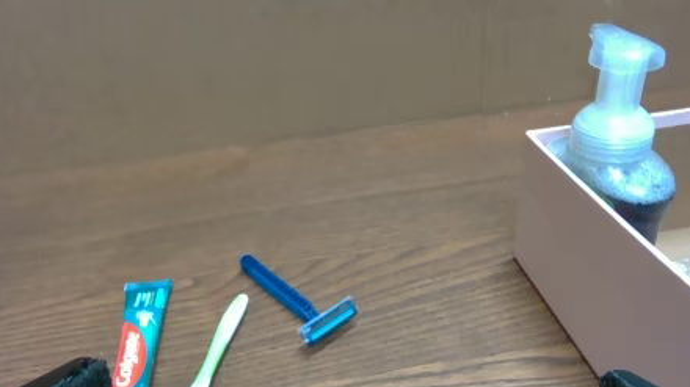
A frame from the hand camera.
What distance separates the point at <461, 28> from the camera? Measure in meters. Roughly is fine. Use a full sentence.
The range from the camera to the point at <461, 28> is 0.57 m.
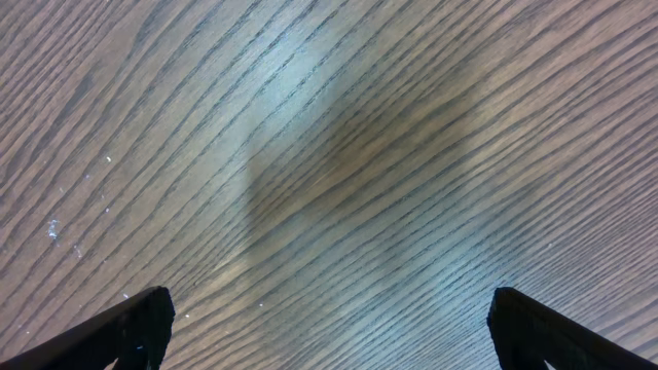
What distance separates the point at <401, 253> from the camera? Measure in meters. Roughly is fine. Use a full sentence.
The range from the camera to the point at <401, 253> is 0.19 m.
